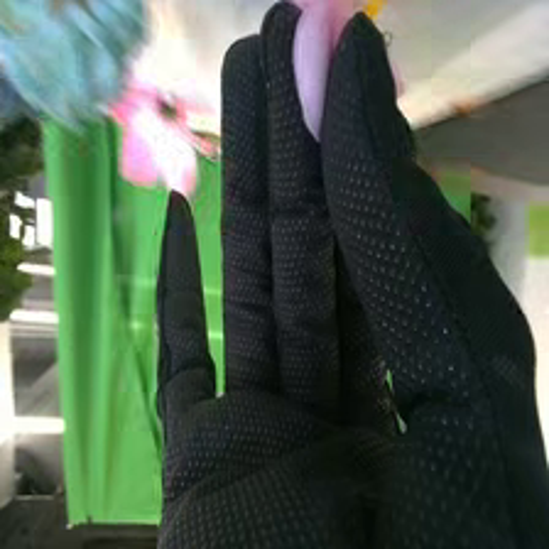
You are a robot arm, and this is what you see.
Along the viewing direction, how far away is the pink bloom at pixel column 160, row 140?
Approximately 8.5 inches

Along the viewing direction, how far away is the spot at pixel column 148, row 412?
Approximately 54.1 inches

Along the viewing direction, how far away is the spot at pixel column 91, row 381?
Approximately 51.6 inches

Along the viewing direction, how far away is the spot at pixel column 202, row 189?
Approximately 50.6 inches

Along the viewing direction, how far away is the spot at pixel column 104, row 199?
Approximately 50.0 inches

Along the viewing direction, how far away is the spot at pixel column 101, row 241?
Approximately 50.4 inches

